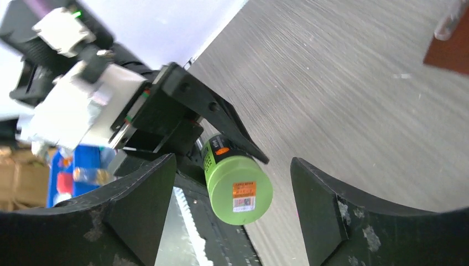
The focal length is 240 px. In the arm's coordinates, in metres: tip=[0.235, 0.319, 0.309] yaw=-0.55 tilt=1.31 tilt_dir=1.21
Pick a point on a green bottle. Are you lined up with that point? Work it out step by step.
Green bottle: pixel (240, 188)
Going straight down, the gripper lands at: (341, 199)
Offset right in the image ≈ -0.018 m
Offset up in the image ≈ -0.011 m, ignoring height (the point only appears above the landing spot because of the viewpoint)
Image right, in the arm's axes = (cos(yaw), sin(yaw)) = (cos(-0.55), sin(-0.55)) = (0.853, -0.523)
Image up, in the arm's axes = (-sin(yaw), cos(yaw)) = (0.523, 0.853)
Move = offset right * image right + offset up * image up = -0.018 * (0.853, -0.523) + (-0.011) * (0.523, 0.853) = (-0.021, 0.000) m
New position = tip + move = (0.235, 0.319) + (-0.021, 0.000) = (0.214, 0.319) m
Length of the move = sqrt((-0.021)^2 + 0.000^2) = 0.021 m
Lined up (within 0.02 m)? 0.021 >= 0.02, so no
